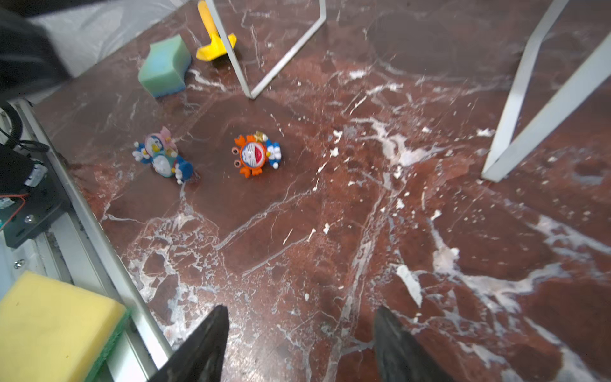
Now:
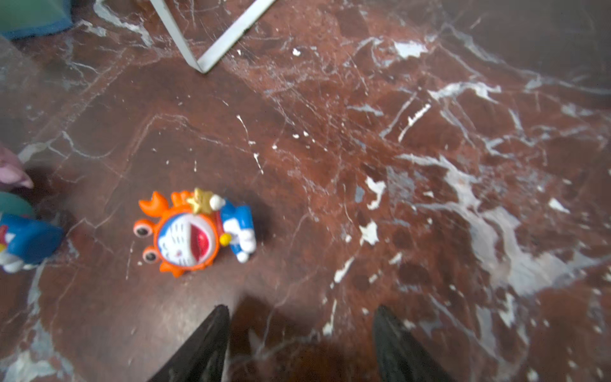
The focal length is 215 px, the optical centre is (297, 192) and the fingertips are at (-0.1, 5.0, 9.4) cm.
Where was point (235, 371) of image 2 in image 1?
[273, 208]
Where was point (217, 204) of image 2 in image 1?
[265, 138]
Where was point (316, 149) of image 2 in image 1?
[309, 123]
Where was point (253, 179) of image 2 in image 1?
[279, 139]
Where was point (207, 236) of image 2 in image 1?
[261, 151]
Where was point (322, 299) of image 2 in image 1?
[312, 179]
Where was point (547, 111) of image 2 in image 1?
[425, 91]
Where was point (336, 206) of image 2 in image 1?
[319, 144]
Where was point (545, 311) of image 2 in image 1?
[415, 170]
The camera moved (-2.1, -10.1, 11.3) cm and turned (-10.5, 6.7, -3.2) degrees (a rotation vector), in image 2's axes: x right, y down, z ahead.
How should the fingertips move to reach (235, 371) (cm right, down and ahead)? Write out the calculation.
In image 1: (273, 208)
Lens distortion: small
With the camera's turn undone = (273, 208) rotated by (10.5, -6.7, 3.2) degrees = (247, 166)
Parallax in y = 166 - 371 = -205 px
Pixels from centre = 166 - 192 = -26 px
Depth = (focal length · move down - pixels from centre · move ahead) / parallax = (215 · (-10.1) - (-26) · 11.3) / (-205) = (-2171.5 - (-293.8)) / (-205) = -1877.7 / (-205) = 9.2 cm
Right of the camera ≈ -2.7 cm
Down from the camera ≈ 7.1 cm
Offset = (right, down, depth) - fingertips = (-2.7, 7.1, 9.2) - (-0.1, 5.0, 9.4) = (-2.6, 2.1, -0.2) cm
Between the fingers? maybe
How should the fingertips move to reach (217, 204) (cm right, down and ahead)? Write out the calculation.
In image 1: (265, 138)
Lens distortion: small
With the camera's turn undone = (265, 138) rotated by (10.5, -6.7, 3.2) degrees = (240, 89)
Parallax in y = 89 - 204 = -115 px
Pixels from centre = 89 - 192 = -103 px
Depth = (focal length · move down - pixels from centre · move ahead) / parallax = (215 · (-10.1) - (-103) · 11.3) / (-115) = (-2171.5 - (-1163.9)) / (-115) = -1007.6 / (-115) = 8.8 cm
Right of the camera = (x - centre x) · depth / focal length = (217 - 297) · 8.8 / 215 = -3.3 cm
Down from the camera = (y - centre y) · depth / focal length = (204 - 192) · 8.8 / 215 = 0.5 cm
Offset = (right, down, depth) - fingertips = (-3.3, 0.5, 8.8) - (-0.1, 5.0, 9.4) = (-3.2, -4.5, -0.6) cm
Between the fingers? no
